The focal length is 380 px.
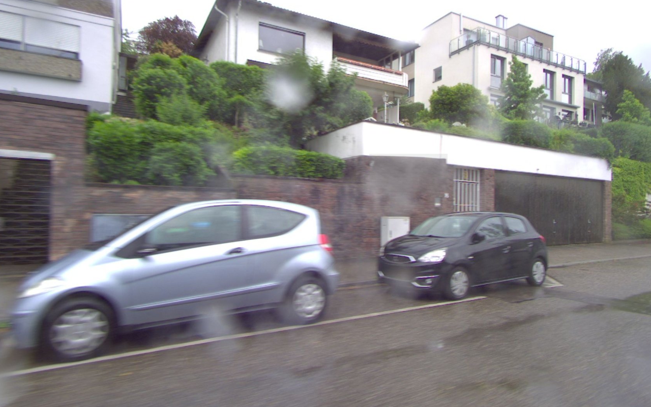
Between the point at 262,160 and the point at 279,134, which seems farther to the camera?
the point at 279,134

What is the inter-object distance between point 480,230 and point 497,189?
7072mm

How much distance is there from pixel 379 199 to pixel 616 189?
1816cm

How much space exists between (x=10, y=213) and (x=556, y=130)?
21.9 metres

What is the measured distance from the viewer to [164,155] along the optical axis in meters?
8.40

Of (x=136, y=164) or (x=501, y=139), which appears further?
(x=501, y=139)

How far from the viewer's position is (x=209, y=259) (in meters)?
4.30

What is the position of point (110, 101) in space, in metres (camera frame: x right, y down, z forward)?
(-8.94, -4.04, 15.50)

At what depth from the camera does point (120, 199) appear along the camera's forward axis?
24.8 feet

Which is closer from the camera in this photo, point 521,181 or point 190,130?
point 190,130

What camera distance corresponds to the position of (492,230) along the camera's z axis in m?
7.72

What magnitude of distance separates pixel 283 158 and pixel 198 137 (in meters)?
2.21

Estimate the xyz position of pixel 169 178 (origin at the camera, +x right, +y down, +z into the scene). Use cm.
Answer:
(-349, -54, 843)

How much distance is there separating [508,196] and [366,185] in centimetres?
663

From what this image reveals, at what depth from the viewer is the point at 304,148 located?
12.8 m

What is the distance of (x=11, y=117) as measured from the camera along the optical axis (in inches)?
261

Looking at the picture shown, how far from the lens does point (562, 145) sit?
1757 centimetres

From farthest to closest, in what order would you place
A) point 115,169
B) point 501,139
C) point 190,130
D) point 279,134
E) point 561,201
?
point 561,201
point 501,139
point 279,134
point 190,130
point 115,169

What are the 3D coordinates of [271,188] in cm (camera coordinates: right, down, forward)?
(-135, -34, 943)

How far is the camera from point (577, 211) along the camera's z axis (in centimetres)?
1710

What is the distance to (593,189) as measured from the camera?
17792 millimetres

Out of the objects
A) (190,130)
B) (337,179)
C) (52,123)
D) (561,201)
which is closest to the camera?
(52,123)

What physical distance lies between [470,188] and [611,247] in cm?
634
